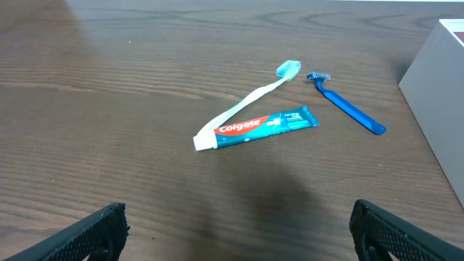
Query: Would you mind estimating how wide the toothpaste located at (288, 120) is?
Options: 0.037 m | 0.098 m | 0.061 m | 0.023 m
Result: 0.023 m
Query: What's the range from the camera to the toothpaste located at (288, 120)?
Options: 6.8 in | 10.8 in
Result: 10.8 in
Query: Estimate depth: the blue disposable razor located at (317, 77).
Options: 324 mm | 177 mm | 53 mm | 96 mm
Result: 324 mm
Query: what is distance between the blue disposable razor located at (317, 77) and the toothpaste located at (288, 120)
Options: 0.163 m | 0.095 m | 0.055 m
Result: 0.095 m
